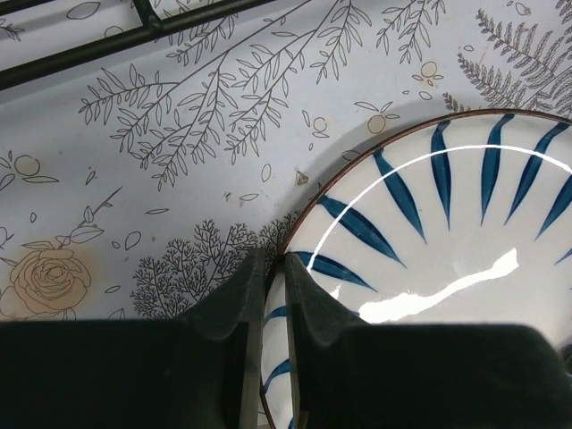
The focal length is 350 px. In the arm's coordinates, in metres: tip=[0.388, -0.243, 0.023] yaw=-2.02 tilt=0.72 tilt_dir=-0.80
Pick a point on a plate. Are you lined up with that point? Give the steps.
Plate: at (443, 227)
Going straight down, the gripper lands at: (274, 258)
Gap right in the picture ≈ 0.082 m
Gap up in the picture ≈ 0.009 m
Picture right, in the arm's axes = (cos(yaw), sin(yaw)) = (cos(-2.02), sin(-2.02)) = (-0.434, -0.901)
Picture up, in the arm's axes = (-sin(yaw), cos(yaw)) = (0.901, -0.434)
Move = gap right × picture right + gap up × picture up = 0.082 × (-0.434, -0.901) + 0.009 × (0.901, -0.434) = (-0.027, -0.078) m
Target = tip + move = (0.388, -0.243) + (-0.027, -0.078) = (0.361, -0.321) m
Length of the move = √((-0.027)² + (-0.078)²) = 0.083 m
Lined up (within 0.02 m)? 0.083 ≥ 0.02, so no
